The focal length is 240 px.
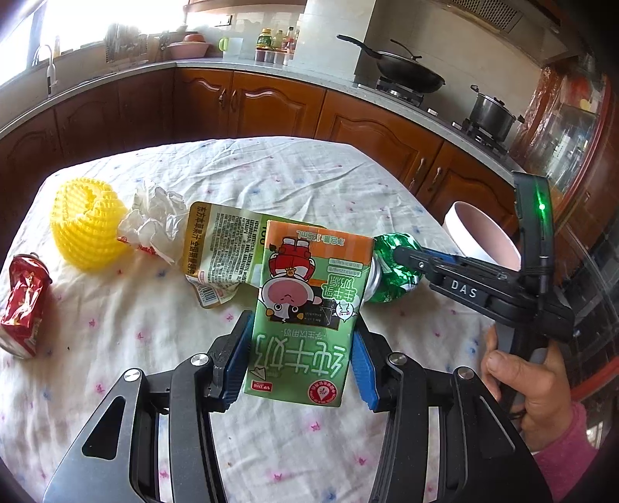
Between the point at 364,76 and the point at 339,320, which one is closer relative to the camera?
the point at 339,320

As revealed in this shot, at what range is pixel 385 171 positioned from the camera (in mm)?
425

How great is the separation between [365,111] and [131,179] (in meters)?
0.77

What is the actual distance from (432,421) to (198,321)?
0.712 ft

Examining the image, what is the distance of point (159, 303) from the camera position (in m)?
0.17

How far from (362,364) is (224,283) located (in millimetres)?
120

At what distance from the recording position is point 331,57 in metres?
0.86

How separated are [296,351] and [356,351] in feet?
0.08

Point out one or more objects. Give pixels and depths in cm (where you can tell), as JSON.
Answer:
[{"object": "dented red can", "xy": [23, 305]}, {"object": "yellow foam net", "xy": [87, 228]}, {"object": "flattened green foil pouch", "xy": [228, 252], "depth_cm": 17.4}, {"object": "crumpled white wrapper", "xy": [154, 224], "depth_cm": 16.5}]

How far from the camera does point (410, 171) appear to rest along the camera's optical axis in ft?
2.54

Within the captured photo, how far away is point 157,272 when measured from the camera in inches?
7.58

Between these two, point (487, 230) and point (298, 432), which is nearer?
point (298, 432)

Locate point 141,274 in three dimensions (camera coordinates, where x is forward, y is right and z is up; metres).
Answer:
(0.187, -0.144, -0.019)

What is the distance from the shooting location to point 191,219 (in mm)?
166

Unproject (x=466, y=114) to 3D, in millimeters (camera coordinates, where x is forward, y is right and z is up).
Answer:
(883, 917, 755)

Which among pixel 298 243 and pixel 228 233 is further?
pixel 228 233

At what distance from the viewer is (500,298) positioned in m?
0.10

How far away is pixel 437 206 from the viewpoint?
80.4 cm
